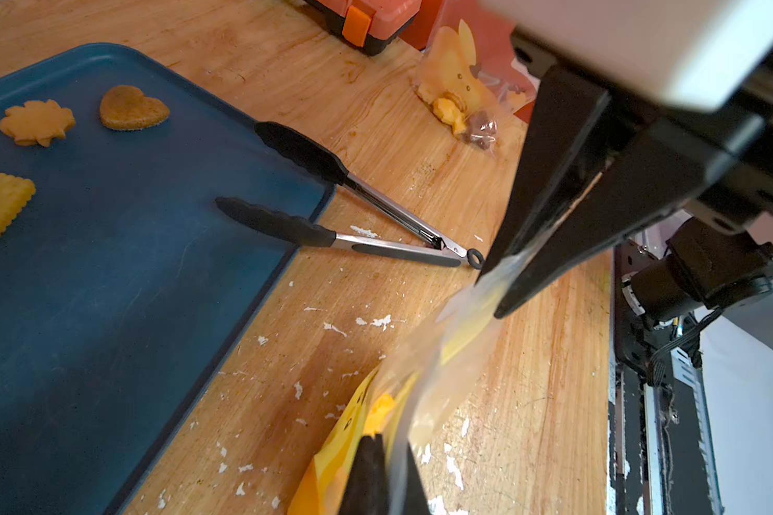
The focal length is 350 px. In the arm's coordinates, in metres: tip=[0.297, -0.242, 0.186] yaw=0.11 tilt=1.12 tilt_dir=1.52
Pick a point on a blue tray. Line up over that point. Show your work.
Blue tray: pixel (62, 334)
Going straight down, the gripper lands at: (309, 493)
Offset right in the picture ~ -0.164 m
Offset up in the picture ~ 0.076 m
Picture right, in the arm's axes = (cos(yaw), sin(yaw)) = (cos(0.11), sin(0.11)) = (0.994, 0.110)
Picture up, in the arm's axes = (-sin(yaw), cos(yaw)) = (-0.110, 0.994)
Move = offset right * picture right + offset up * picture up = -0.164 * (0.994, 0.110) + 0.076 * (-0.110, 0.994) = (-0.171, 0.058) m
New position = tip + move = (0.297, -0.242) + (-0.171, 0.058) = (0.126, -0.184) m
Length of the move = sqrt((-0.171)**2 + 0.058**2) = 0.181 m
Lined up to begin with (within 0.02 m)? 0.181 >= 0.02, so no
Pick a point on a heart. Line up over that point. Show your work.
Heart: pixel (128, 111)
Going straight down, the gripper lands at: (309, 493)
Offset right in the picture ~ -0.194 m
Offset up in the picture ~ 0.262 m
Picture right, in the arm's axes = (cos(yaw), sin(yaw)) = (cos(0.11), sin(0.11)) = (0.994, 0.110)
Picture up, in the arm's axes = (-sin(yaw), cos(yaw)) = (-0.110, 0.994)
Move = offset right * picture right + offset up * picture up = -0.194 * (0.994, 0.110) + 0.262 * (-0.110, 0.994) = (-0.222, 0.239) m
New position = tip + move = (0.297, -0.242) + (-0.222, 0.239) = (0.075, -0.003) m
Length of the move = sqrt((-0.222)**2 + 0.239**2) = 0.326 m
Lined up to begin with (within 0.02 m)? 0.326 >= 0.02, so no
